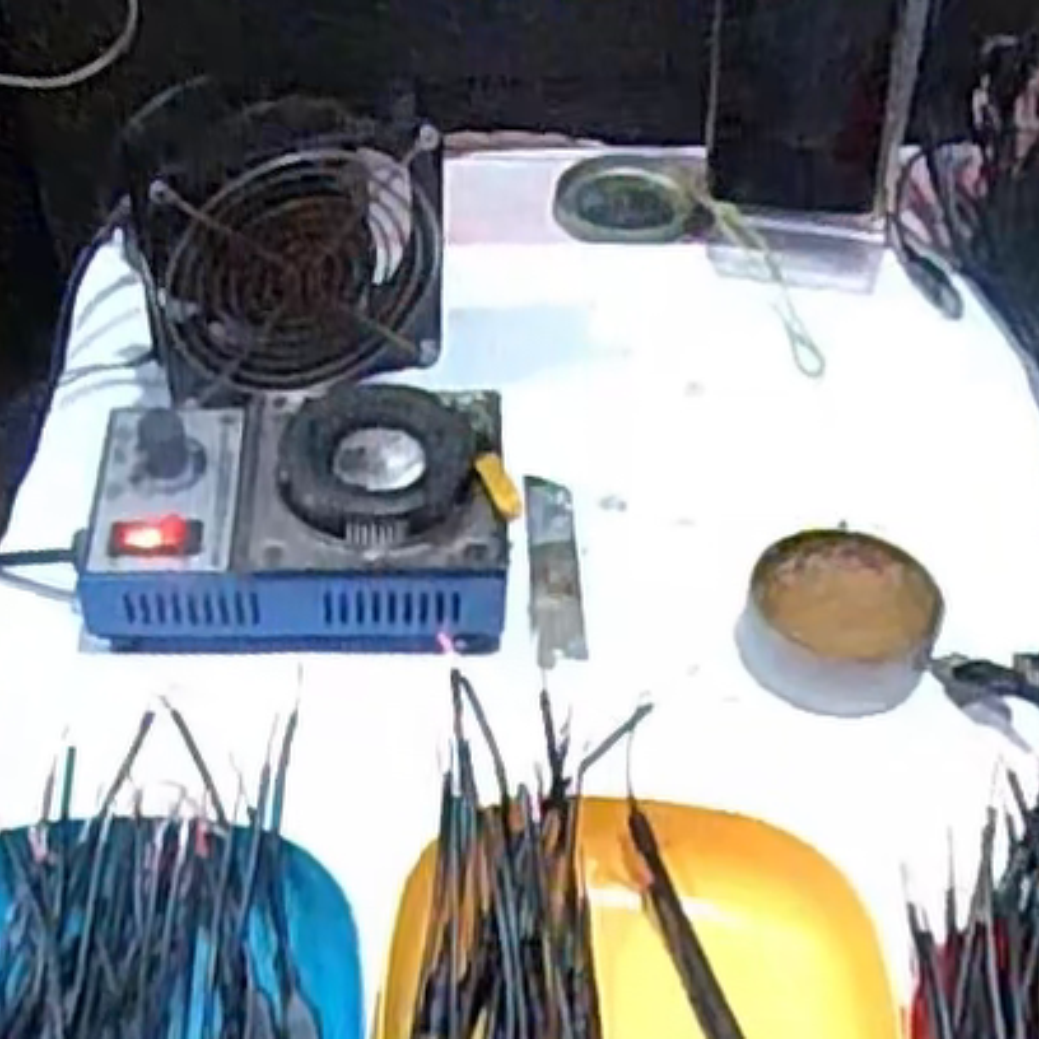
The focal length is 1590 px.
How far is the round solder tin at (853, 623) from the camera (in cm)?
55.5
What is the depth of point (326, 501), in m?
0.551
